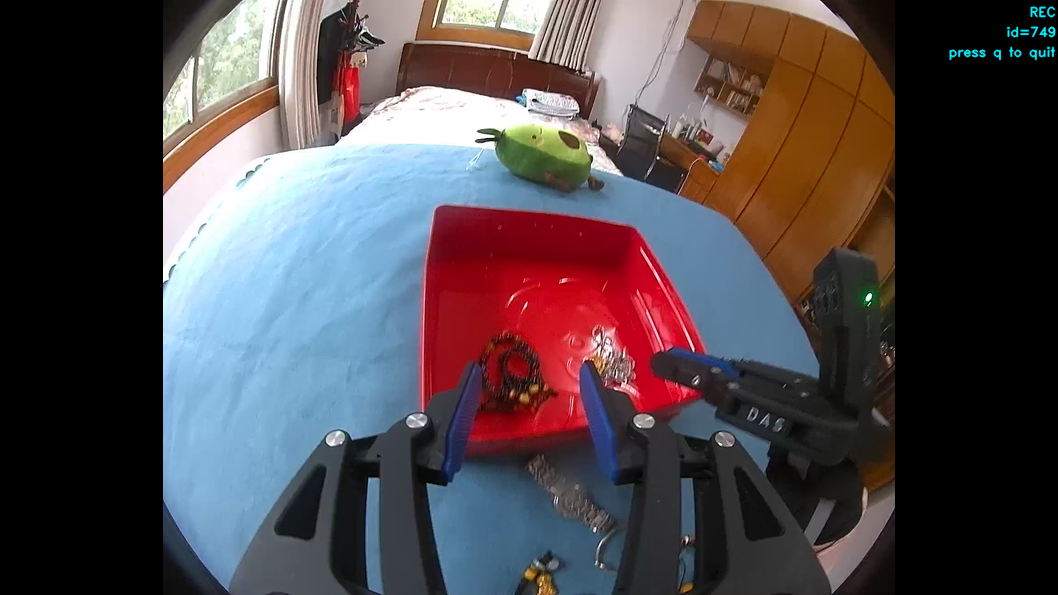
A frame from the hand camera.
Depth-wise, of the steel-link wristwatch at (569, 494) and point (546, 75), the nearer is the steel-link wristwatch at (569, 494).
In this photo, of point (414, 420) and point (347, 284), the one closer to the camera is point (414, 420).
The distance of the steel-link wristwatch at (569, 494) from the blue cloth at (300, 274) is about 353 millimetres.
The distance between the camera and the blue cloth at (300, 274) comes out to 244 millimetres.
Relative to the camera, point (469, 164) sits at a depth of 476 millimetres.
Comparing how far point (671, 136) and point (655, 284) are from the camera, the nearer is point (655, 284).
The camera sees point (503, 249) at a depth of 327 millimetres.
